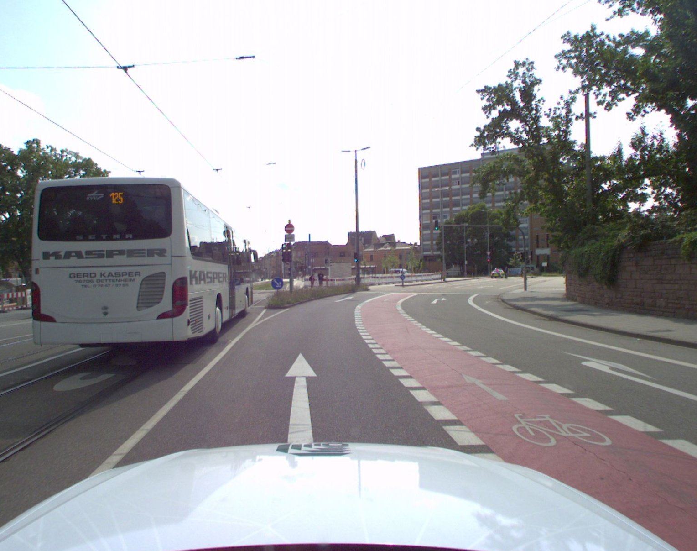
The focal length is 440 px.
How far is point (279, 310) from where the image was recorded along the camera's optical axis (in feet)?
62.2

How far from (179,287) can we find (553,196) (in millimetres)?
30974

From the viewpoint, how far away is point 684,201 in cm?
2714

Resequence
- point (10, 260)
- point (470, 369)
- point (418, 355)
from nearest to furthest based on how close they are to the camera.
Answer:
point (470, 369) → point (418, 355) → point (10, 260)

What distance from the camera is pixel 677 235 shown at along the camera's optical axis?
15433 millimetres

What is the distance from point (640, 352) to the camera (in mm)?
9441

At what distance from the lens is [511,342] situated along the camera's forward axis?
10607mm

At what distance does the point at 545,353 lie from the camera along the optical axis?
9150 mm

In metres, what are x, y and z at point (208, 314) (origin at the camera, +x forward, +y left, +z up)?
(8.64, 2.86, -0.78)

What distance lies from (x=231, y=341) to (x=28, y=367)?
404 centimetres

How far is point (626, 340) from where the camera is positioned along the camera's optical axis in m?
11.1

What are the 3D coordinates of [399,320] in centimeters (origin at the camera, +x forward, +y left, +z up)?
(1556, -165, -153)

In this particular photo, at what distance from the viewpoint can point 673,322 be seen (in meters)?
13.4

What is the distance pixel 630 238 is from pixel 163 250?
1588 cm

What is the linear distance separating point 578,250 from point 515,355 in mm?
15280

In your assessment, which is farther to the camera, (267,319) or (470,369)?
(267,319)

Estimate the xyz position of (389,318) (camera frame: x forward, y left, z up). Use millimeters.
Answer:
(15901, -1357, -1522)

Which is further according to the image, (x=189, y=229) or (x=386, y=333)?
(x=386, y=333)

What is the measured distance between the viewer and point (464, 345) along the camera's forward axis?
32.8ft

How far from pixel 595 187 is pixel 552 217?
190 inches

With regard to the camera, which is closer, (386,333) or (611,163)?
(386,333)

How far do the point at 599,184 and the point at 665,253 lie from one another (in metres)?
18.9

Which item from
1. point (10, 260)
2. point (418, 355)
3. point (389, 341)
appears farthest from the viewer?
point (10, 260)
